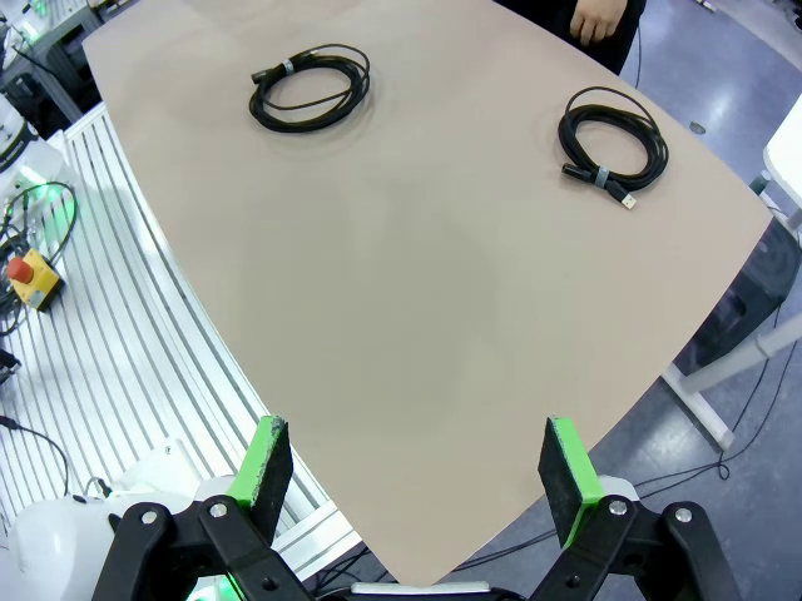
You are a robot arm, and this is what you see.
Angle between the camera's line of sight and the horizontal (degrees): 67
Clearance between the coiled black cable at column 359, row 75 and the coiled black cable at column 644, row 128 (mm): 234
